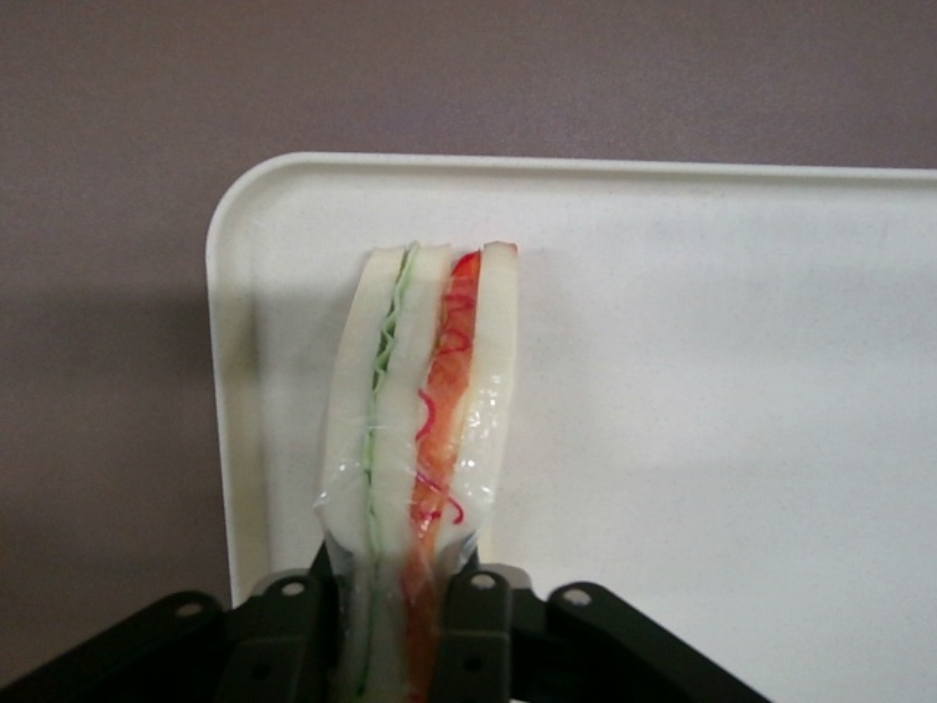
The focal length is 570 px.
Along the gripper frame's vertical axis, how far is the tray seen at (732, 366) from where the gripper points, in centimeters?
Move the gripper 4.1 cm up.
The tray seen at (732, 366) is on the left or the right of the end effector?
Should be right.
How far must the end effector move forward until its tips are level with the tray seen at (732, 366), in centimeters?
Roughly 5.3 cm ahead of the tips.
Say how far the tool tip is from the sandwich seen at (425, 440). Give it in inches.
Approximately 2.1 in.
